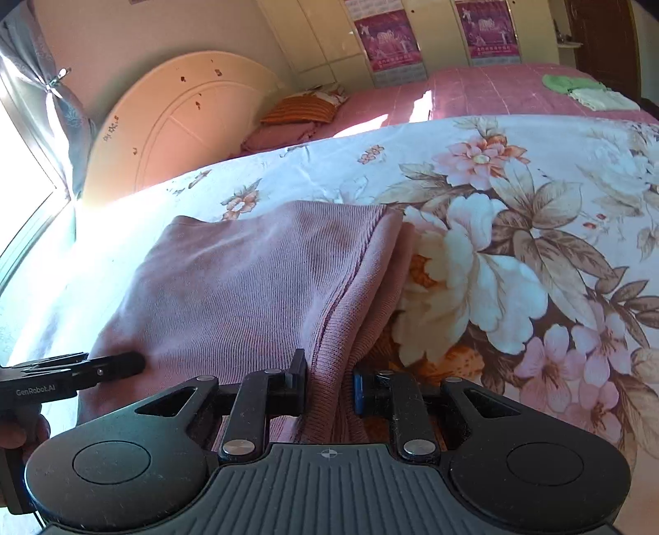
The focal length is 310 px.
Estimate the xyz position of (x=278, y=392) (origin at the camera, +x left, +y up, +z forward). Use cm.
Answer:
(1.5, -3.2, 8.7)

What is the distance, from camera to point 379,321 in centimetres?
14.5

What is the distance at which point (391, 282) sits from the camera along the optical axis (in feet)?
0.527

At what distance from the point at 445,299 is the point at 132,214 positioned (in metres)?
0.617

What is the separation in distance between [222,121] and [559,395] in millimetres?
1662

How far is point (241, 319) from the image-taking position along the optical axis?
15.1cm

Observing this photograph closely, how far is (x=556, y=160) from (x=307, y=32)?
2.362 metres

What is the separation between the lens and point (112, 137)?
82.2 cm

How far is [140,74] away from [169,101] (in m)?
0.220

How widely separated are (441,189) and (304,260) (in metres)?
0.147

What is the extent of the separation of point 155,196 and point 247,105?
130.0 cm

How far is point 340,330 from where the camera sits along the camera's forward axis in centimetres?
12.1

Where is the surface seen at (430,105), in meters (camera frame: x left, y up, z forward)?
(-0.416, 0.745, 1.073)

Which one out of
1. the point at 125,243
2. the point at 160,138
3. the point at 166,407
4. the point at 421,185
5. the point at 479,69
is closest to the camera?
the point at 166,407

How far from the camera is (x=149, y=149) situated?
985 millimetres

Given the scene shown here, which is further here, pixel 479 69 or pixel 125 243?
pixel 479 69

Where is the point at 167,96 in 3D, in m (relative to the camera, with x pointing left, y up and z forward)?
(0.710, 0.824, 1.020)

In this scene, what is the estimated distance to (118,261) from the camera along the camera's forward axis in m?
0.421

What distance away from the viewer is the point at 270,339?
0.140 metres

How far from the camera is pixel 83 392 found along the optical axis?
6.49 inches

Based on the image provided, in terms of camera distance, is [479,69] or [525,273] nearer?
[525,273]

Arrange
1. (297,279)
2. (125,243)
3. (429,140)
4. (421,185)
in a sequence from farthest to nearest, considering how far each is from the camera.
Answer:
(125,243) → (429,140) → (421,185) → (297,279)

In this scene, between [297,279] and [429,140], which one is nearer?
[297,279]
